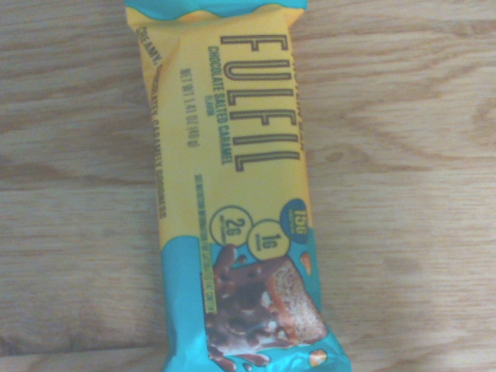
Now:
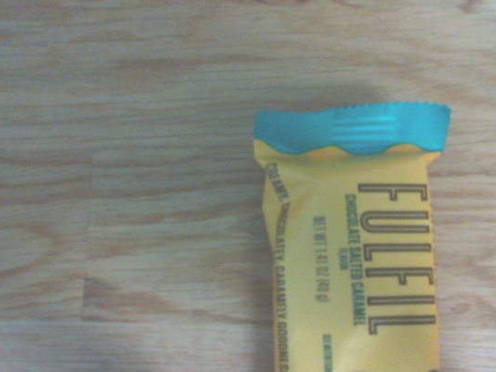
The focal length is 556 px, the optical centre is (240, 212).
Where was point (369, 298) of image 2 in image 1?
[234, 139]
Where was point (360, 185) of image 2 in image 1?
[222, 37]
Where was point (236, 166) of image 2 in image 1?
[119, 42]
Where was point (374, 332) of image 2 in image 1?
[241, 169]
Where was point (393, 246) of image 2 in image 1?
[256, 91]
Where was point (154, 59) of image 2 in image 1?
out of view
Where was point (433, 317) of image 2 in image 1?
[297, 153]
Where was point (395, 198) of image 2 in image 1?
[256, 48]
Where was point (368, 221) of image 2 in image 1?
[231, 70]
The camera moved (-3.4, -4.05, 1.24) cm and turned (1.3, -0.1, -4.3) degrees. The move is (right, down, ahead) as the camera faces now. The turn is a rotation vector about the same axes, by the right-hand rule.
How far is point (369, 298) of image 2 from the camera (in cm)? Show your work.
Same point in image 1: (234, 139)
Lens distortion: small
Corrected for the turn = (234, 139) rotated by (-1.3, 0.1, 4.3) degrees = (240, 152)
Disparity in y = 152 - 298 = -146 px
Pixels from centre = 152 - 212 = -60 px
Depth = (focal length * move down - pixels from centre * move ahead) / disparity = (556 * (-4.05) - (-60) * 1.24) / (-146) = (-2251.8 - (-74.4)) / (-146) = -2177.4 / (-146) = 14.9 cm
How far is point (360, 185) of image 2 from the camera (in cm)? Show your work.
Same point in image 1: (222, 37)
Lens distortion: small
Corrected for the turn = (222, 37) rotated by (-1.3, 0.1, 4.3) degrees = (236, 50)
Disparity in y = 50 - 185 = -135 px
Pixels from centre = 50 - 212 = -162 px
Depth = (focal length * move down - pixels from centre * move ahead) / disparity = (556 * (-4.05) - (-162) * 1.24) / (-135) = (-2251.8 - (-200.88)) / (-135) = -2050.92 / (-135) = 15.2 cm
